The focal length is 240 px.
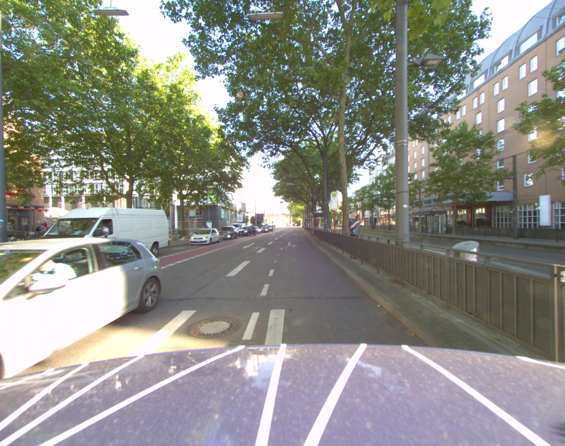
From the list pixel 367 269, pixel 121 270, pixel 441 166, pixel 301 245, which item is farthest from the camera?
pixel 441 166

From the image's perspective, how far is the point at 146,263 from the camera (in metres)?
4.62

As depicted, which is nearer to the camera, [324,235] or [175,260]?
[175,260]

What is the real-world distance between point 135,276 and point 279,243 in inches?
672

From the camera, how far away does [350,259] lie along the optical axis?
9.62m

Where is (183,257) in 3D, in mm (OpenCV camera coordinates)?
(-5584, 1920, 13273)

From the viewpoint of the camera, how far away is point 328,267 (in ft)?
28.8

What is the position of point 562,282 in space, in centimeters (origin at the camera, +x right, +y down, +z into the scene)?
(790, 168, 662)

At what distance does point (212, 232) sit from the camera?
23.3 metres

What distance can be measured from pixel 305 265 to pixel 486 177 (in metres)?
23.2

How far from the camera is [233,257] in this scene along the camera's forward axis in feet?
41.3

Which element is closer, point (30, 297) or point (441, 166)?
point (30, 297)

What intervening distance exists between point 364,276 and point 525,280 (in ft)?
14.8

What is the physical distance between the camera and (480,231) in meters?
21.4

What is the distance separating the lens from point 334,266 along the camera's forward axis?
869 centimetres

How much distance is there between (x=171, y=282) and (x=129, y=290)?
3.49 m

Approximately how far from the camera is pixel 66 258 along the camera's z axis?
3.05m

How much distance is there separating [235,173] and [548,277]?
3072 centimetres

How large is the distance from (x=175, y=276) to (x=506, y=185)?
140ft

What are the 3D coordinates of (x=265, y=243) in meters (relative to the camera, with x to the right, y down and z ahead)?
(-1.52, 1.83, 21.21)

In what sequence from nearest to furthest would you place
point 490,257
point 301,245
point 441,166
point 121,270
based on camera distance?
point 121,270, point 490,257, point 301,245, point 441,166

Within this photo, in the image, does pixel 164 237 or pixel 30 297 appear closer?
pixel 30 297

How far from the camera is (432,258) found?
3696mm
